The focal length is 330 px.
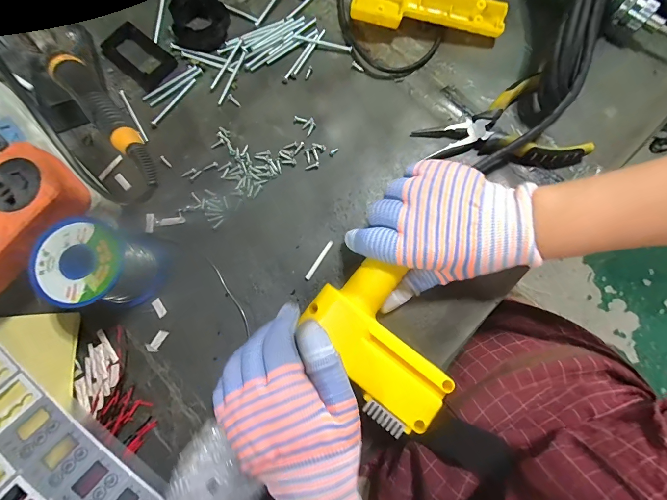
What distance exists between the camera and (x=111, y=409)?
27.5cm

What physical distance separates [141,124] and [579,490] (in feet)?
1.455

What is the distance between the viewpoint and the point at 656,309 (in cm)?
101.4

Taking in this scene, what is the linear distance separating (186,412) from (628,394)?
386 mm

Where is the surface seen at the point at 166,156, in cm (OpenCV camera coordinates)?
(-16.3, -9.1, 31.8)

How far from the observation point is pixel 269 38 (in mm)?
338

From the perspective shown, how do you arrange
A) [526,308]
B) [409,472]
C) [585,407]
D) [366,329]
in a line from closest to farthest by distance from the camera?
[366,329]
[585,407]
[409,472]
[526,308]

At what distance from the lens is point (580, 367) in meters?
0.304

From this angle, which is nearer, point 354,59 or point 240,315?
point 240,315

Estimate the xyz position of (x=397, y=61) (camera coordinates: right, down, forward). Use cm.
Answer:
(6.5, -19.2, 33.2)

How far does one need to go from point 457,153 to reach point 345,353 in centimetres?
21.6

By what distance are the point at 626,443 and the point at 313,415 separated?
178mm

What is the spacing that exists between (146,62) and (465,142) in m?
0.332

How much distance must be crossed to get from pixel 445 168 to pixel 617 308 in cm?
114.9

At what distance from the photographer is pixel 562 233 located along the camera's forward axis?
0.758 feet

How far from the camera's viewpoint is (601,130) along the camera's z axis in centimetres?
31.4

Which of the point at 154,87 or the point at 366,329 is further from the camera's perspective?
the point at 154,87

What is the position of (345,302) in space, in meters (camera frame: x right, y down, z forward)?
(0.008, 0.039, 0.238)

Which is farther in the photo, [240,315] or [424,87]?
[424,87]

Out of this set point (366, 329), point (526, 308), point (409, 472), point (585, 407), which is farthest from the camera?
point (526, 308)

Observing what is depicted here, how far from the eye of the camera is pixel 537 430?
26.7 cm

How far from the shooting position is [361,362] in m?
0.232

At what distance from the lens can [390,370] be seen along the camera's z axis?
0.763 feet
